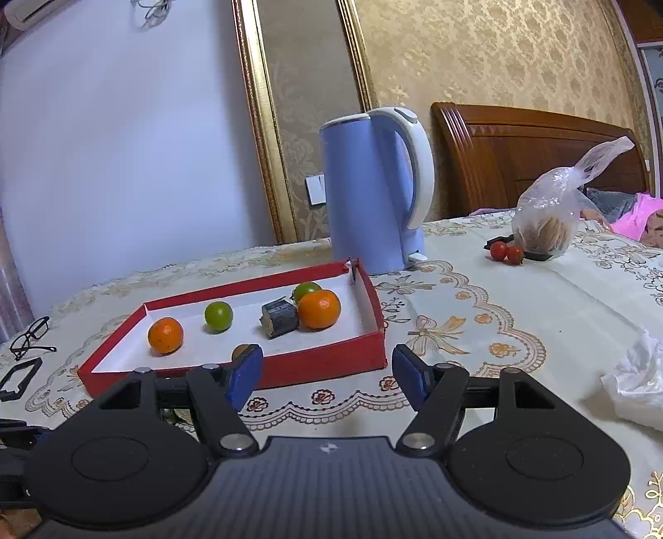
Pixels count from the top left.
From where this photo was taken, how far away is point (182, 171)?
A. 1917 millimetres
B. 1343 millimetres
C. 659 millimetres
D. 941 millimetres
D.
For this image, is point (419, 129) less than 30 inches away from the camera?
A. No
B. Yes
B.
